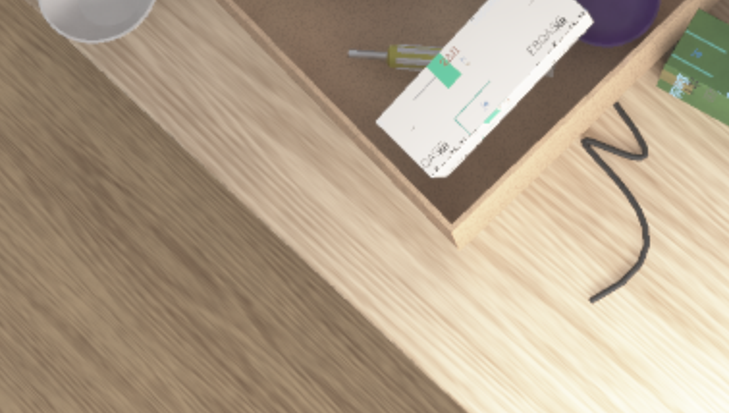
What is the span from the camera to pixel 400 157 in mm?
1103

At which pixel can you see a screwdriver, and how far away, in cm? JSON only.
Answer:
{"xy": [402, 56], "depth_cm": 109.7}

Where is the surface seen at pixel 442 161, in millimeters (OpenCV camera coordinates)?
(68, -39, 943)

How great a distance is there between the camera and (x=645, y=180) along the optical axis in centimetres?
106.5

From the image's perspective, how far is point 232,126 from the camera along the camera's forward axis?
1.14 m

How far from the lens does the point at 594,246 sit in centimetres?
106.1

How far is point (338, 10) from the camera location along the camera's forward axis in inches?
44.89

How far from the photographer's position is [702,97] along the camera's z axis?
1.03 m

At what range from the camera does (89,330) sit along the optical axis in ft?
6.83

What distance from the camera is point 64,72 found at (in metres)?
2.18
